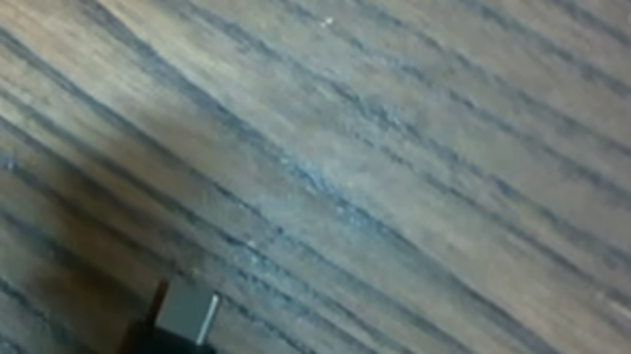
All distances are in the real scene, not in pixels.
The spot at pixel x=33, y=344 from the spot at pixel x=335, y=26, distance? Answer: Roughly 6.7 centimetres in a straight line.
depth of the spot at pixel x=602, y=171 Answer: It's about 12.1 centimetres away.
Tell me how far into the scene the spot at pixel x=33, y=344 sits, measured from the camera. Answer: Roughly 9.5 centimetres.
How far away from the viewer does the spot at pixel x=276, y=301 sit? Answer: Looks like 10.5 centimetres.
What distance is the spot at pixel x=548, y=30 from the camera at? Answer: 12.2 centimetres.
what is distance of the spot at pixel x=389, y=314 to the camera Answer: It's about 11.0 centimetres away.
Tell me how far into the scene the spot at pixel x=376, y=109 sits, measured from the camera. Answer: Depth: 11.3 centimetres.
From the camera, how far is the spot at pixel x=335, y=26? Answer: The depth is 11.2 centimetres.
